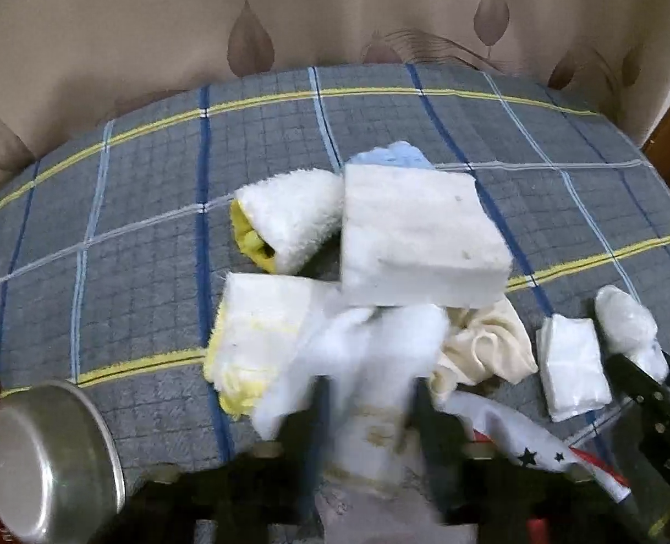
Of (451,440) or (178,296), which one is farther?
(178,296)

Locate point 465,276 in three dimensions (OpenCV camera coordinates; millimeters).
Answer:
(51, 2, 124)

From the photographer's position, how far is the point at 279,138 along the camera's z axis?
260mm

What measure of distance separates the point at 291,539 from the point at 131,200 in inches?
9.97

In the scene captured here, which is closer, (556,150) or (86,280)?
(86,280)

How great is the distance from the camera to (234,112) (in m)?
0.268

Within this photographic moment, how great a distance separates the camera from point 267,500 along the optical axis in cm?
6.3

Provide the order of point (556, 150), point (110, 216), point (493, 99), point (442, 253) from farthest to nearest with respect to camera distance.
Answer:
point (493, 99), point (556, 150), point (110, 216), point (442, 253)

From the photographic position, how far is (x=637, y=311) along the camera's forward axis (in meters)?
0.145

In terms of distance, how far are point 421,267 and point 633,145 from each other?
0.452 m

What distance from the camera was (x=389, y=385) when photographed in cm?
11.1

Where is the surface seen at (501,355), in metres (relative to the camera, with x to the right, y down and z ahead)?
(0.075, 0.038, 0.137)

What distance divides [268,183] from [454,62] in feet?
0.996

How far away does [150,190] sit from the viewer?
0.764ft

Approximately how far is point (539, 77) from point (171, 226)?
483 millimetres

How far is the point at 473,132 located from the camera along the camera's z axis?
0.277 meters

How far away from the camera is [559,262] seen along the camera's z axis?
8.14 inches

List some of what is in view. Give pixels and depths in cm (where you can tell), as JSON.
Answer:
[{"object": "cream cloth", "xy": [487, 350], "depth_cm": 13.7}, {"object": "white-and-yellow towel roll", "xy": [289, 224], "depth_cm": 16.1}, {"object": "white foam block", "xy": [415, 240], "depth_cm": 12.9}, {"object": "white cloth", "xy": [377, 356], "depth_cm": 11.9}, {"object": "steel bowl", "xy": [47, 466]}]
